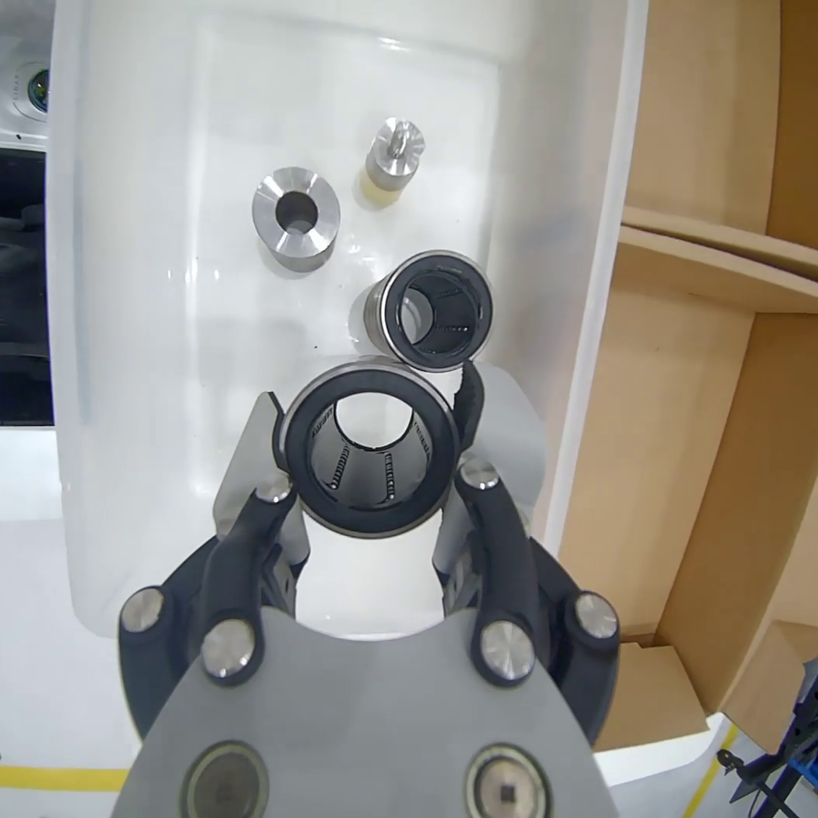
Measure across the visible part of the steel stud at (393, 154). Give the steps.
True span ~ 2.3 cm
Opposite edges: (371, 145), (418, 165)
Span in the image = sqrt((418 - 371)**2 + (165 - 145)**2) = 51 px
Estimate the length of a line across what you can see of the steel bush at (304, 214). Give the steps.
True span ~ 3.7 cm
Opposite edges: (260, 237), (337, 198)
Span in the image = sqrt((337 - 260)**2 + (237 - 198)**2) = 86 px
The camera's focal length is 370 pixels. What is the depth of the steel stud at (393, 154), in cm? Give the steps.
Distance = focal length * true span / span in the image = 370 * 2.3 / 51 = 16.7 cm
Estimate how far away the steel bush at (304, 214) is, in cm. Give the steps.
Distance = focal length * true span / span in the image = 370 * 3.7 / 86 = 15.9 cm
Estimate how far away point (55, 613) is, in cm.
52.1
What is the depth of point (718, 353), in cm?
26.6
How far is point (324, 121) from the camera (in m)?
0.20
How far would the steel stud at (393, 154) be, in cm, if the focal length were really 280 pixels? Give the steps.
Distance = focal length * true span / span in the image = 280 * 2.3 / 51 = 12.6 cm
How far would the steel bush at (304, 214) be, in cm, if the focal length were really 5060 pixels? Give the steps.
Distance = focal length * true span / span in the image = 5060 * 3.7 / 86 = 217.7 cm
